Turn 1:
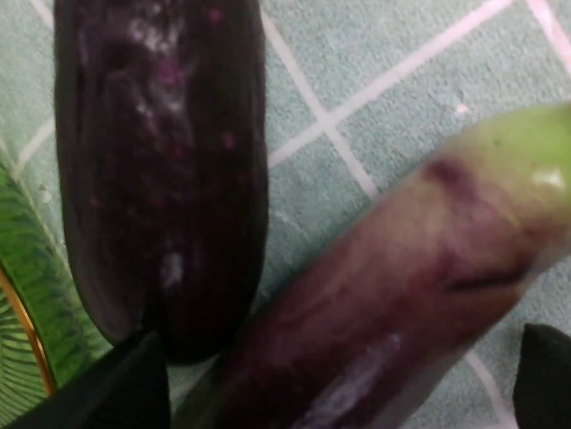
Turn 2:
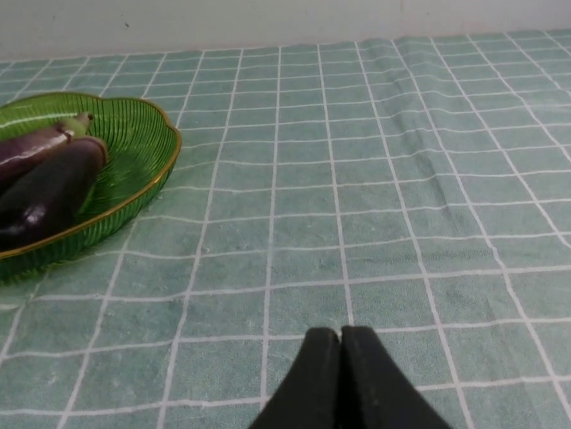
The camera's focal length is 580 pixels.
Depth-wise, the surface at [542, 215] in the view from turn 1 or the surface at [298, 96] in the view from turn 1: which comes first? the surface at [542, 215] in the view from turn 1
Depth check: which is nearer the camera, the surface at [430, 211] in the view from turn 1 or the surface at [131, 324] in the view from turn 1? the surface at [430, 211] in the view from turn 1
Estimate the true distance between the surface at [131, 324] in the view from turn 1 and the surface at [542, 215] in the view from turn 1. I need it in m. 0.084 metres
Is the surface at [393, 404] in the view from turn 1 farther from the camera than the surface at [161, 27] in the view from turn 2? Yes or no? no
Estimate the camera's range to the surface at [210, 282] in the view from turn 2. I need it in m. 0.356 metres
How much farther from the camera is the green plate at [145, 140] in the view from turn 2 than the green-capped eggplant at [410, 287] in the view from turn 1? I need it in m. 0.387 metres
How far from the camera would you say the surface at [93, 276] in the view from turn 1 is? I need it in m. 0.124 metres
